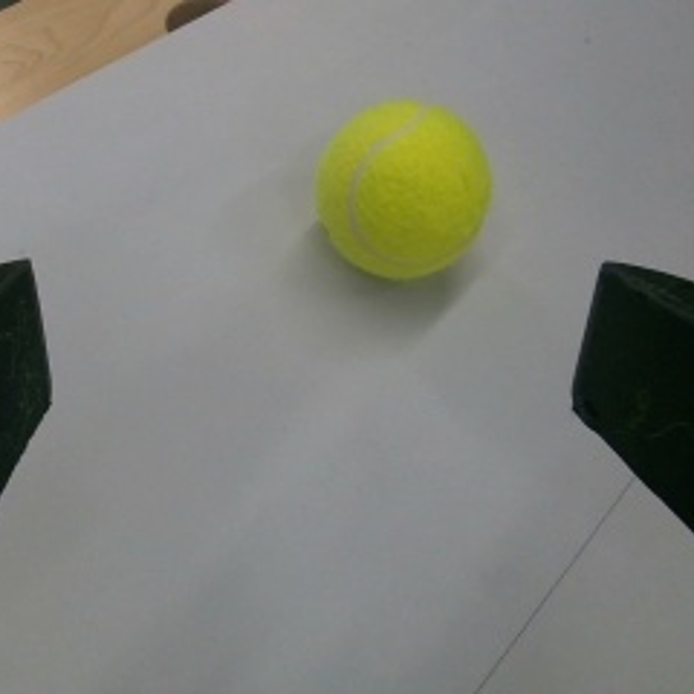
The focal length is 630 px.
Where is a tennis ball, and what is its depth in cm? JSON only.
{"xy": [406, 180], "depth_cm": 21.2}
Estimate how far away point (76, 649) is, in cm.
18.5
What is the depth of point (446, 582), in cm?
20.2
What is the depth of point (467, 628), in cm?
19.6
